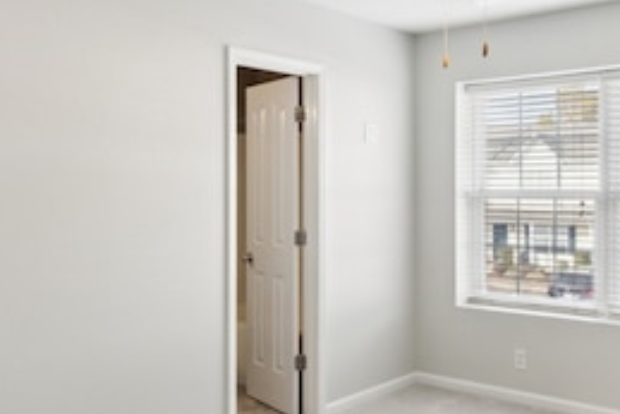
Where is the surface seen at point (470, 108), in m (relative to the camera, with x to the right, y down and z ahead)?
(1.09, -0.66, 4.88)

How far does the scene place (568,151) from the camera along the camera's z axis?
438cm

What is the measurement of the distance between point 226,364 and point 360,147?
63.5 inches

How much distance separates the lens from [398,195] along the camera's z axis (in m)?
4.95

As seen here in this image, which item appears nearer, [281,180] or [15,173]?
[15,173]

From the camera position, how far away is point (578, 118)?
4335mm

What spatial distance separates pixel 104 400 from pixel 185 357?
0.45 meters

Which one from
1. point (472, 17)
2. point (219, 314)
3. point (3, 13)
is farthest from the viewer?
point (472, 17)

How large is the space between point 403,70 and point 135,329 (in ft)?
8.36

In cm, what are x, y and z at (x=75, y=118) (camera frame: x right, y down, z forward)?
(-97, -37, 319)

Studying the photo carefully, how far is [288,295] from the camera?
451cm

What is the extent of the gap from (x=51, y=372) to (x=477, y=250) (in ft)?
9.23

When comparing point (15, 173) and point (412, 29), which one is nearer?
point (15, 173)

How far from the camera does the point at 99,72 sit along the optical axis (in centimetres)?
327

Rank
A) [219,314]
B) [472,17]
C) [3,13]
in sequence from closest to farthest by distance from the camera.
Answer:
[3,13]
[219,314]
[472,17]

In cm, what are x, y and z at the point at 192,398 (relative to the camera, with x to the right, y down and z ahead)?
(-56, 93, 368)

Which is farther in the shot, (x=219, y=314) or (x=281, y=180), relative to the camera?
(x=281, y=180)

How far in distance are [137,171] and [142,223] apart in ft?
0.79

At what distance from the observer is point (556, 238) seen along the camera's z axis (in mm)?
4466

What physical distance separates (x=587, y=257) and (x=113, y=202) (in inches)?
108

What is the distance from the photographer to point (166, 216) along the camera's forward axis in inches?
140

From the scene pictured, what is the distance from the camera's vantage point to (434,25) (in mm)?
4698

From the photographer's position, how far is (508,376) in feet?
15.1
